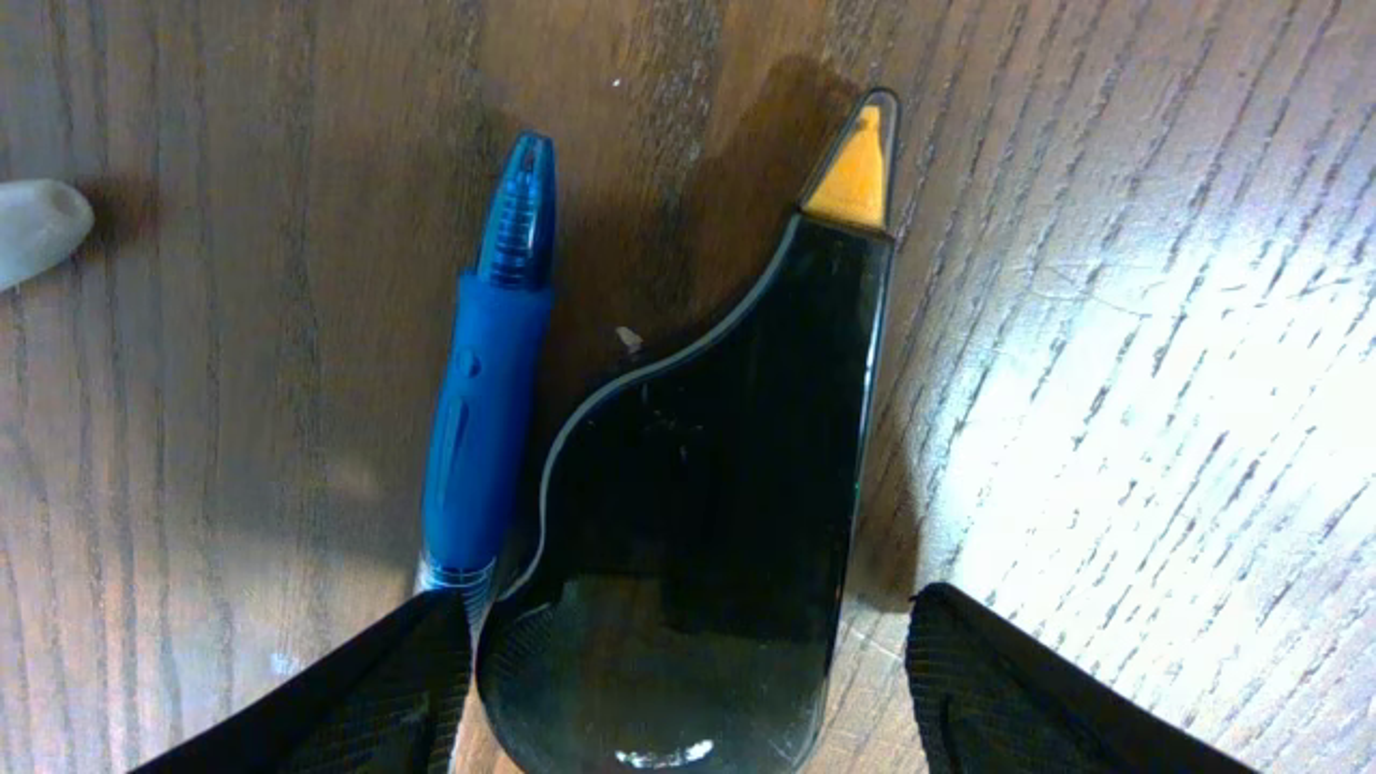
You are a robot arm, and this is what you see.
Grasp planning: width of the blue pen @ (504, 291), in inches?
0.4 in

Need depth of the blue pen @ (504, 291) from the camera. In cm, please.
8.3 cm

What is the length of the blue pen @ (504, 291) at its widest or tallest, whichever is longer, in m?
0.060 m

